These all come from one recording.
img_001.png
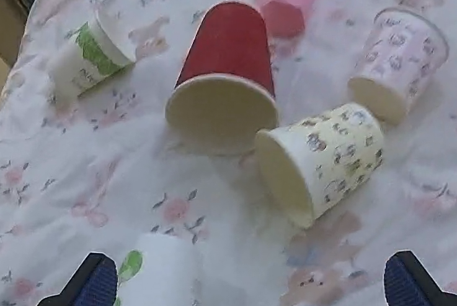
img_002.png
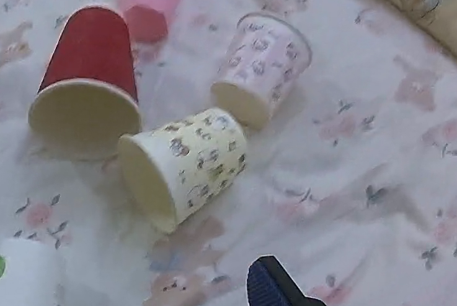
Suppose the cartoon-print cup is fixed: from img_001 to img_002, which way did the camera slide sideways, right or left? Right.
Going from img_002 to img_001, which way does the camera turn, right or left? Left.
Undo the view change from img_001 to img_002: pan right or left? Left.
